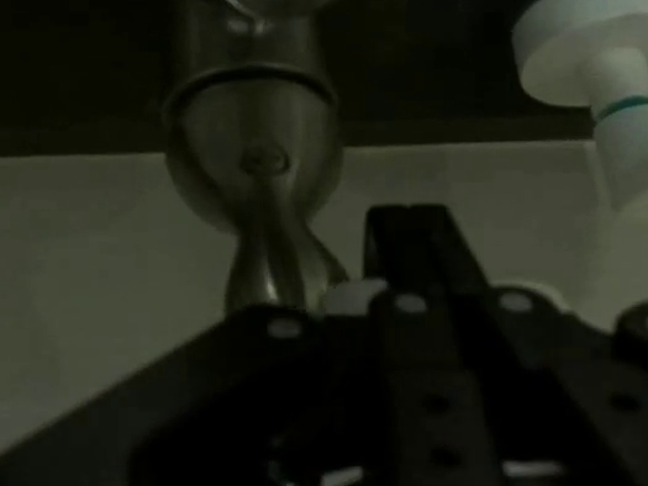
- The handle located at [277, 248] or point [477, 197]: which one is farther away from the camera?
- I'd go with point [477, 197].
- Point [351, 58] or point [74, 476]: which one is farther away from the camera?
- I'd go with point [351, 58].
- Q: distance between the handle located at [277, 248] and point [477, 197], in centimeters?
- That's roughly 17.0 cm.
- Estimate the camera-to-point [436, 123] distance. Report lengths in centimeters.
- Maybe 37.2 cm.
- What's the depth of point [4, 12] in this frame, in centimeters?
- Its depth is about 35.5 cm.
